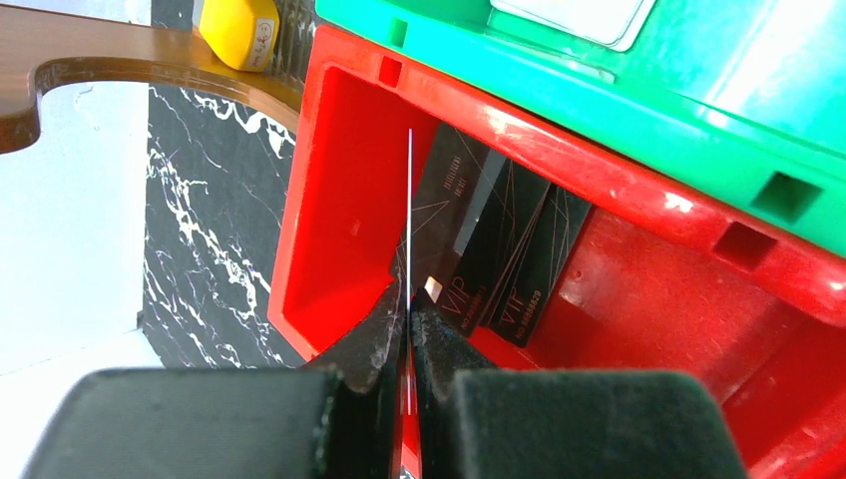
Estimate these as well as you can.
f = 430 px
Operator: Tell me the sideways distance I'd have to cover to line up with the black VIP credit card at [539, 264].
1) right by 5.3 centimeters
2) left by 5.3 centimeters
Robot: 1) right by 5.3 centimeters
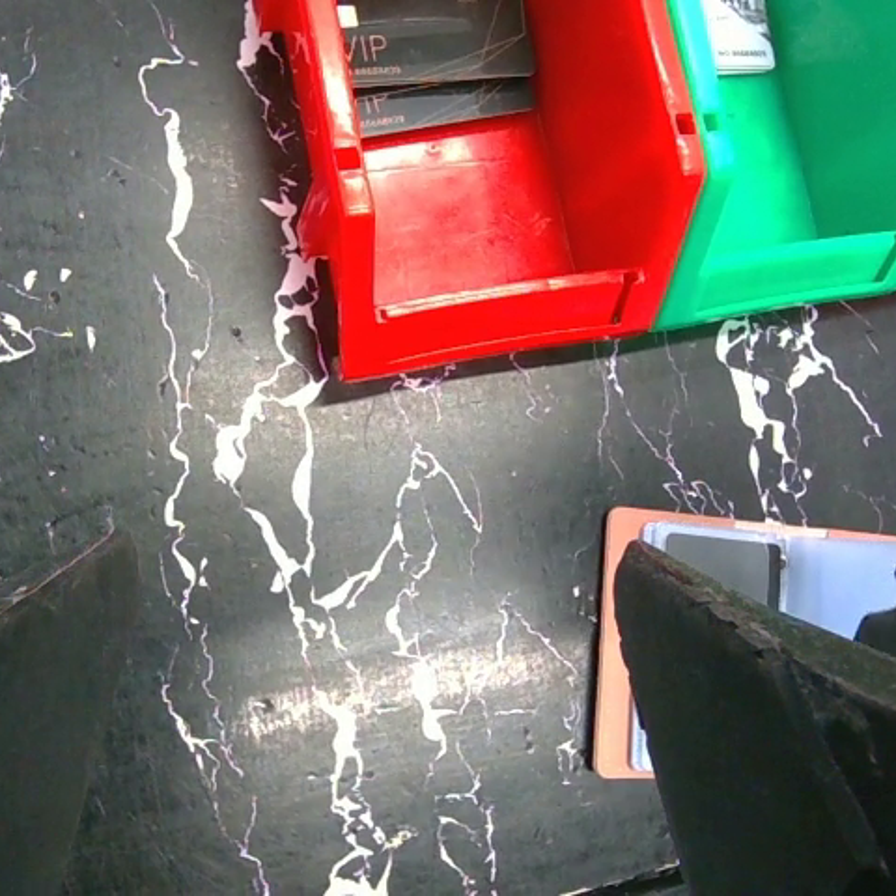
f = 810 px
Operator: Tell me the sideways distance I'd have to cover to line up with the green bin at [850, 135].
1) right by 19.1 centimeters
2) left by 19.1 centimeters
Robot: 1) right by 19.1 centimeters
